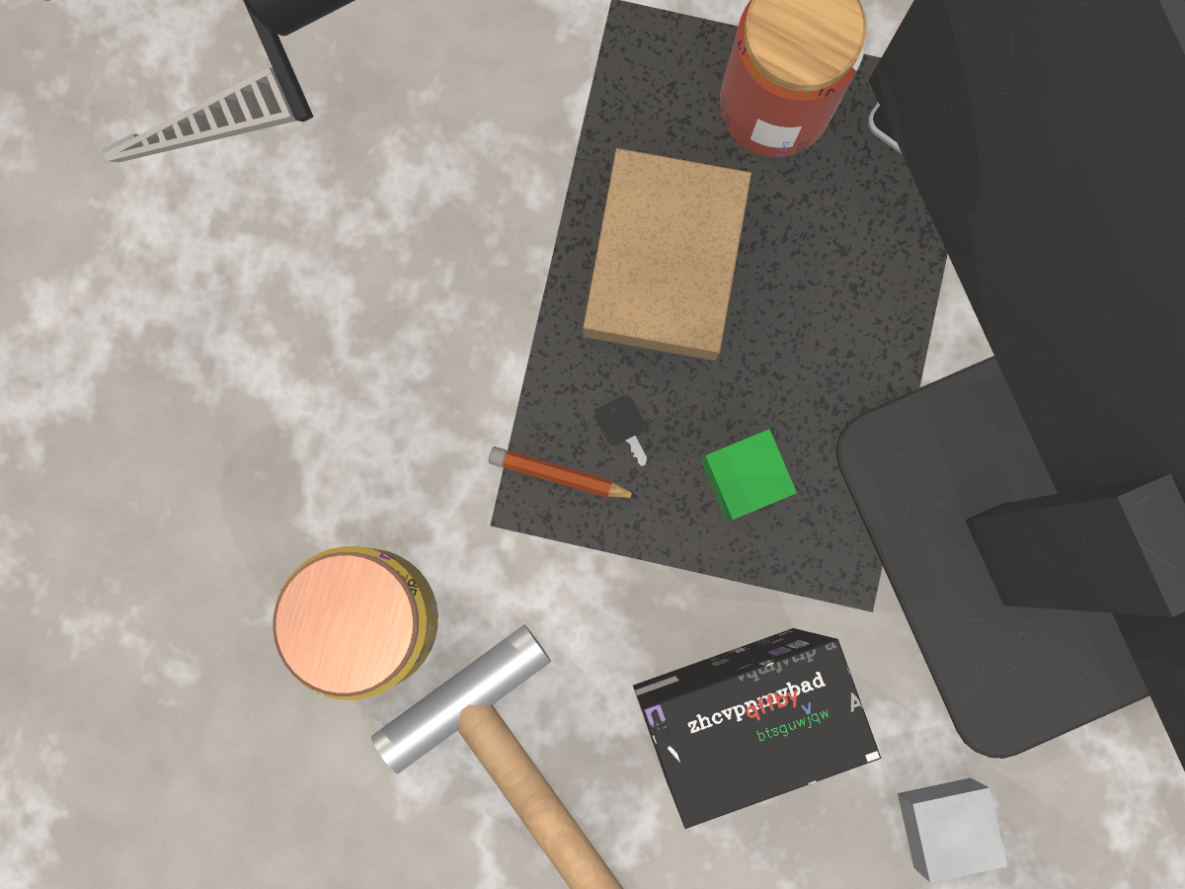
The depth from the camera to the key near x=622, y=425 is 37 inches.
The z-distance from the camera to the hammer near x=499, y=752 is 36 inches.
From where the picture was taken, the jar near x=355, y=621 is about 33 inches away.
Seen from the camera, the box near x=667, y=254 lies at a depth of 36 inches.
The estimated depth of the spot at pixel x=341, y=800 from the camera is 37 inches.
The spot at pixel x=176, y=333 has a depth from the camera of 38 inches.
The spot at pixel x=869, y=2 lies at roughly 38 inches from the camera.
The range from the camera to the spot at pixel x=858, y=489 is 37 inches.
